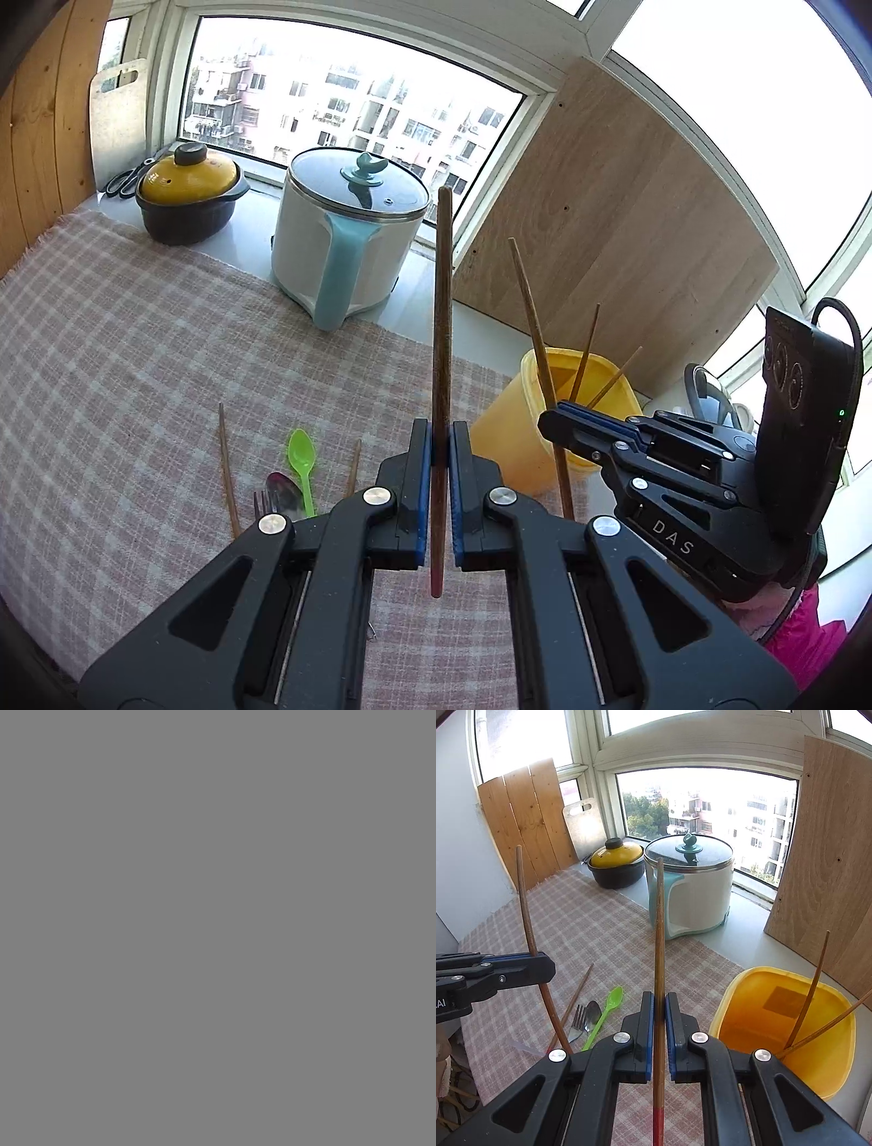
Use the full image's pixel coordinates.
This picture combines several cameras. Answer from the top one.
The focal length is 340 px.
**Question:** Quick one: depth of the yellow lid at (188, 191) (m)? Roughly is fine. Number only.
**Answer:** 0.30

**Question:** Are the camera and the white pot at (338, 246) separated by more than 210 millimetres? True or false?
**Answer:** true

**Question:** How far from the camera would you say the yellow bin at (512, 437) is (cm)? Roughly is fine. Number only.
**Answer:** 27

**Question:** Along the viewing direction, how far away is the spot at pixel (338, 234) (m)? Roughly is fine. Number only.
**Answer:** 0.28

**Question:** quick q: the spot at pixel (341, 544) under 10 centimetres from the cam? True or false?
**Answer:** true

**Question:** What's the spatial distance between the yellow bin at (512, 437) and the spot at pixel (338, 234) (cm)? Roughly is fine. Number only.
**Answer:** 23

